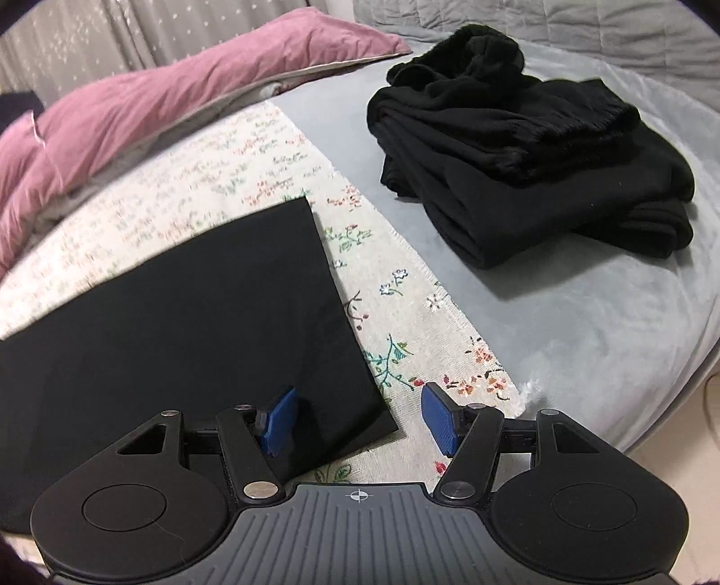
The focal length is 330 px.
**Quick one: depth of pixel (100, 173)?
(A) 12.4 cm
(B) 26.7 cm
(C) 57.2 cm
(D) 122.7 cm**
C

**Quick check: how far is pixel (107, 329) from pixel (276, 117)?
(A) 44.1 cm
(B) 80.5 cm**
A

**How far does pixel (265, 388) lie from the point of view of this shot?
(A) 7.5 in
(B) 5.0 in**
A

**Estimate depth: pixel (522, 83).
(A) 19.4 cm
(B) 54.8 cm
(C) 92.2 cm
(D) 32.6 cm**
A

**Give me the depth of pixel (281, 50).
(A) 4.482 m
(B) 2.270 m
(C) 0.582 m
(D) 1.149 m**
C

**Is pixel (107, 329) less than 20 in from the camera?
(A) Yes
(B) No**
A

